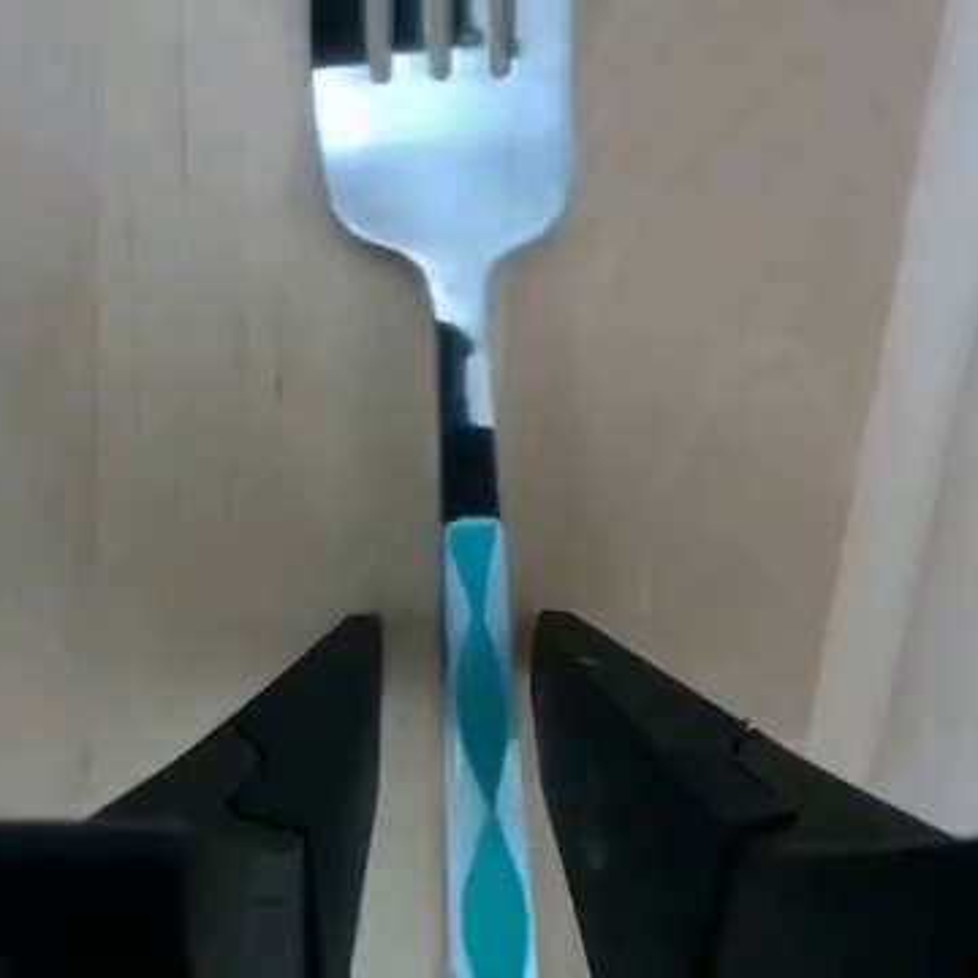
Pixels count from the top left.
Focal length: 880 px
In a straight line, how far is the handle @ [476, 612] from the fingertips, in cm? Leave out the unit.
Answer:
1.3
